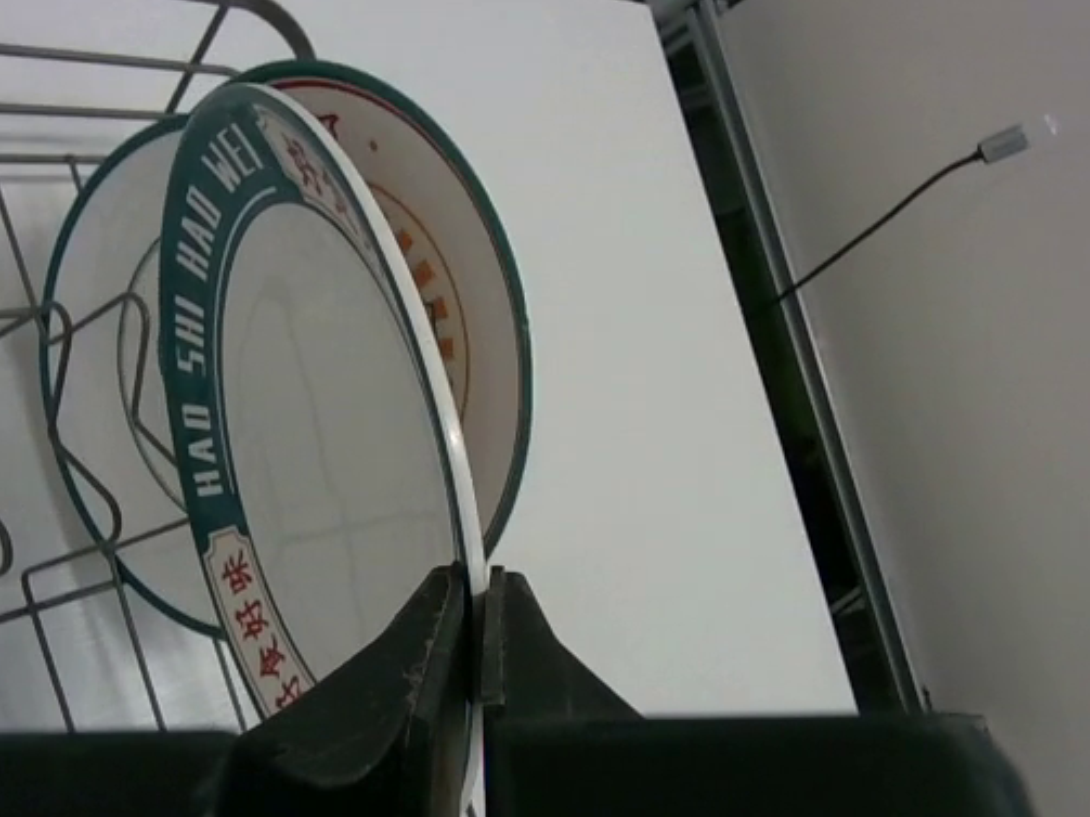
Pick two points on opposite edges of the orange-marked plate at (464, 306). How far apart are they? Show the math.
True span ≈ 13.6 cm
Opposite edges: (327, 64), (528, 448)
Apparent span = √((528 - 327)² + (448 - 64)²) = 433 px
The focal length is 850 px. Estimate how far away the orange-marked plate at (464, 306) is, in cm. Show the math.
Distance = focal length · true span / apparent span = 850 · 13.6 / 433 = 26.7 cm
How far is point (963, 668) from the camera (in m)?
0.837
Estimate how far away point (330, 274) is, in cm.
16.4
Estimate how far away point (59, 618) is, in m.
0.325
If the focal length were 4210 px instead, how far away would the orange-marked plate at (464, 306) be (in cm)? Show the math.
Distance = focal length · true span / apparent span = 4210 · 13.6 / 433 = 132.2 cm
